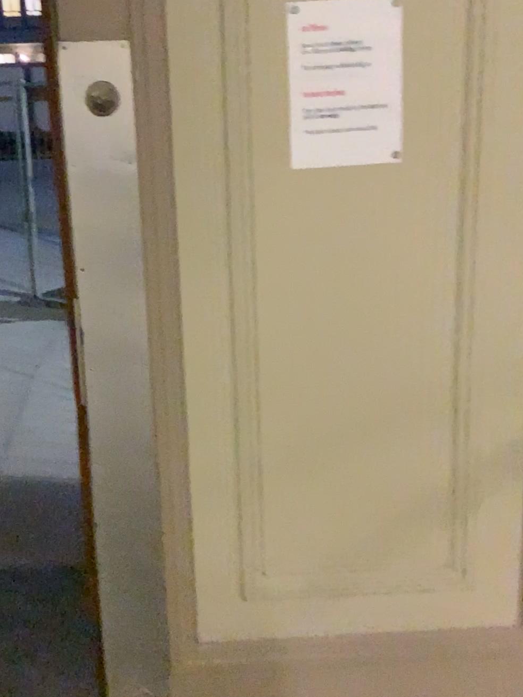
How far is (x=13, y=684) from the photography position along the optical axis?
2.22m

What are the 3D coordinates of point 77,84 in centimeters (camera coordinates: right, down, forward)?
(-33, -48, 151)

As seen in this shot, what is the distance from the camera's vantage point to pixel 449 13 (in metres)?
1.53

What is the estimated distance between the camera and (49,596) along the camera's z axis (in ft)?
8.58

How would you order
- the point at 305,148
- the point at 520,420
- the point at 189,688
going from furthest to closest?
1. the point at 189,688
2. the point at 520,420
3. the point at 305,148

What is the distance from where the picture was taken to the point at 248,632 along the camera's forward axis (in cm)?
186

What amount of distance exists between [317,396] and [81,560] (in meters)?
1.39

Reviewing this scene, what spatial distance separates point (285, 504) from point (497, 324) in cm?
56

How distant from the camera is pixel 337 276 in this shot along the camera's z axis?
166 cm

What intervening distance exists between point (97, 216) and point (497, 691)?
4.41ft

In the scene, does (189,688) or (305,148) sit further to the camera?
(189,688)

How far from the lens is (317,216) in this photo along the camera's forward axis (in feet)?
5.31

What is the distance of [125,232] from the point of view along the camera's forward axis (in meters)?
1.58

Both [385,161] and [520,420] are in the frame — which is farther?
[520,420]

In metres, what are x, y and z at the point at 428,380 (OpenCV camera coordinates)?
(0.34, 0.06, 1.73)

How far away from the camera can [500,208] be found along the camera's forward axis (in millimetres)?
1634

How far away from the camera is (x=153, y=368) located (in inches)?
65.6

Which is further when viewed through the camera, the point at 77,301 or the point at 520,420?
the point at 520,420

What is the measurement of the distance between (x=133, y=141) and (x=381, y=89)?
0.47 m

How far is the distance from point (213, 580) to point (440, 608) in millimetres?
495

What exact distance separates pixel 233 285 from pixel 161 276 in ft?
0.46

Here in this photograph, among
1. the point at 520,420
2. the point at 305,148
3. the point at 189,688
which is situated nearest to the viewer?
the point at 305,148

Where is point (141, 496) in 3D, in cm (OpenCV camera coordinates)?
(-25, 30, 174)
